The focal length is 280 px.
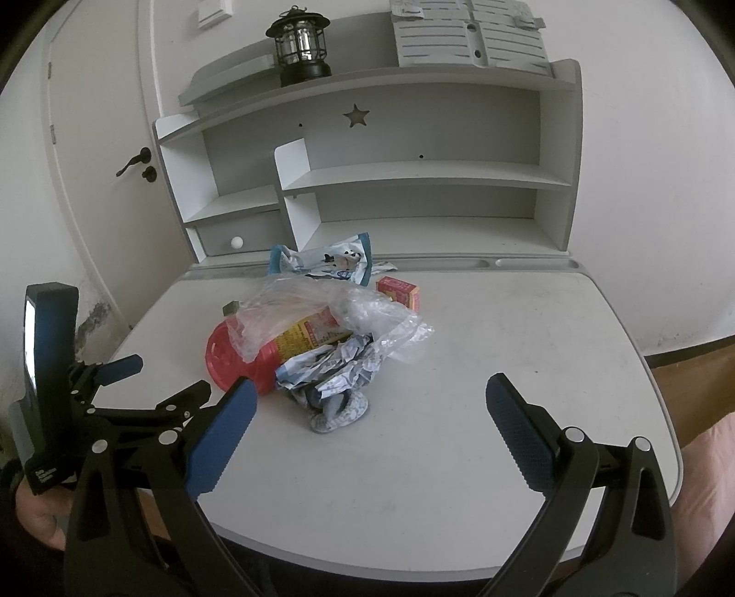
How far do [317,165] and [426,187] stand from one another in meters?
0.212

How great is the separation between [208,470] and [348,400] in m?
0.142

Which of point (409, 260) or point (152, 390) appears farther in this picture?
point (409, 260)

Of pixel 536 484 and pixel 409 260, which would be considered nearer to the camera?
pixel 536 484

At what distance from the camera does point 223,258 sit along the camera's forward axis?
1.622 feet

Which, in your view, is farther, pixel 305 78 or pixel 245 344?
pixel 305 78

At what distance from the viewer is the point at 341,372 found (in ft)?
0.657

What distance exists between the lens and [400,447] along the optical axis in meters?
0.193

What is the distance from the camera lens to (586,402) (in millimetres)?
187

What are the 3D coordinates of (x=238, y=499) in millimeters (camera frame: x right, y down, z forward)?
(-104, 159, 161)

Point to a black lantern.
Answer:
(301, 46)

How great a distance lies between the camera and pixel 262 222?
44.2 cm

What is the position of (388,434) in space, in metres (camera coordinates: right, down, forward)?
(0.015, 0.107, 0.203)

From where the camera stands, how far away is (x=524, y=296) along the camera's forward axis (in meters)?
0.311

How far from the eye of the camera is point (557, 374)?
219mm

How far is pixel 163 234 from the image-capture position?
662 millimetres

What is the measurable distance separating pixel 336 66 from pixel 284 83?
0.352ft

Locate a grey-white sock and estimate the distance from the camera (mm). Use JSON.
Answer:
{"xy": [340, 413], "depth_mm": 191}

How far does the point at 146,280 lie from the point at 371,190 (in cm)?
88.3
